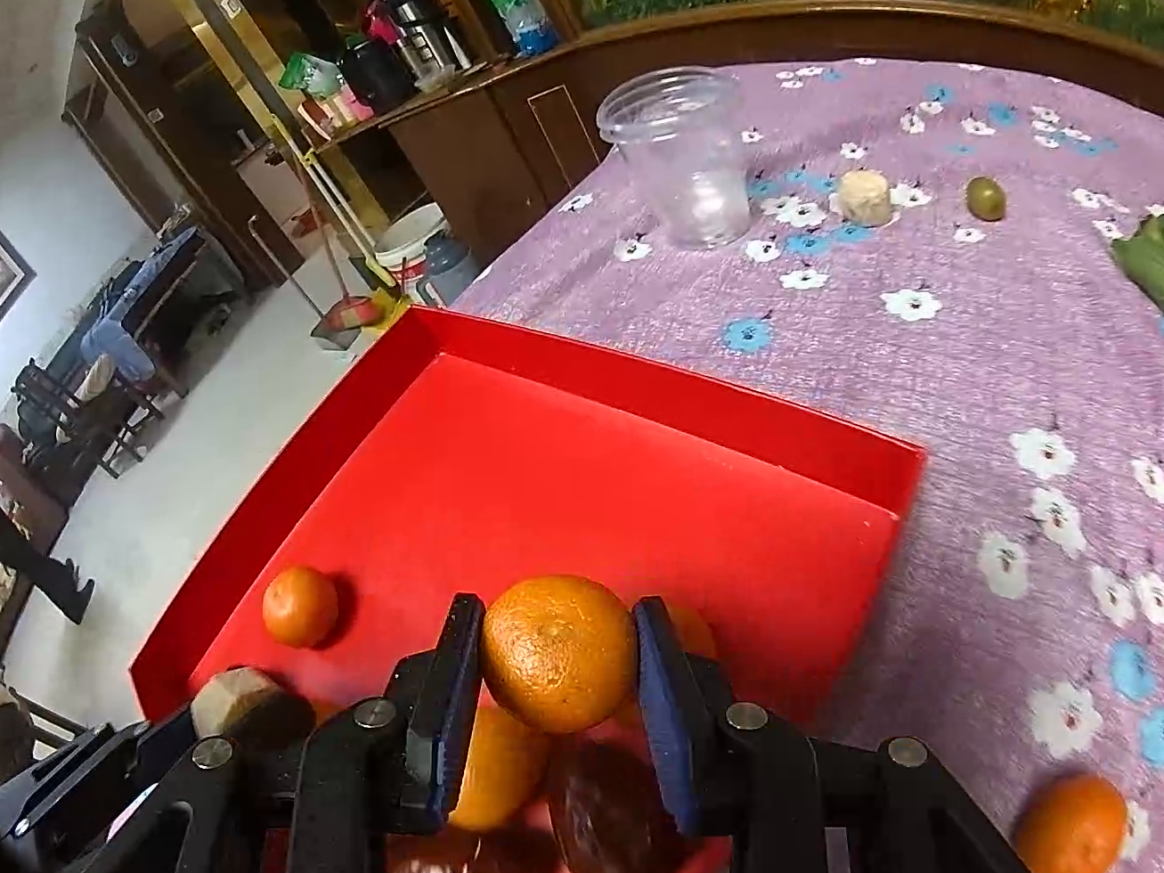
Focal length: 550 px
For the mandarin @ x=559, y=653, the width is 30 millimetres.
